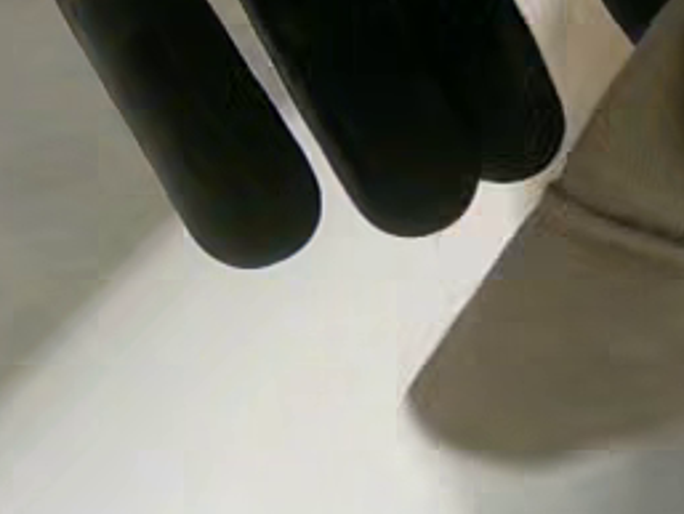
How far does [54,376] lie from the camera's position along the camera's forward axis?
0.658m

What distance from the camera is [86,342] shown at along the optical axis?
2.152 ft

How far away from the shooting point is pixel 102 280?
0.713 metres

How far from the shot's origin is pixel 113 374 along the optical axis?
0.585 metres

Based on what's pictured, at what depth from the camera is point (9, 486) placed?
1.899 feet

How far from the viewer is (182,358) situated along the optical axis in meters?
0.532

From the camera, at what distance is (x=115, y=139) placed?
2.265 feet

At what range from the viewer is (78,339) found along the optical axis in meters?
0.674

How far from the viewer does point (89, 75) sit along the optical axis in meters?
0.676
